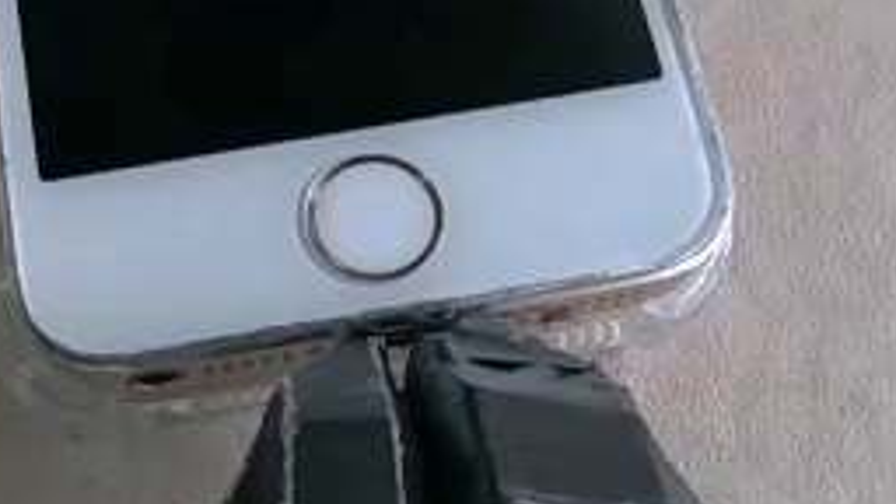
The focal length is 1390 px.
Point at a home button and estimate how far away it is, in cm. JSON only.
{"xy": [372, 215], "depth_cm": 10.8}
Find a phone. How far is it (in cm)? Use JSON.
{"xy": [334, 54], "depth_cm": 11.0}
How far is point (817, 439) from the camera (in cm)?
11.6
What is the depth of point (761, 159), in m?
0.12
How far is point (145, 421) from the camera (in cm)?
11.5
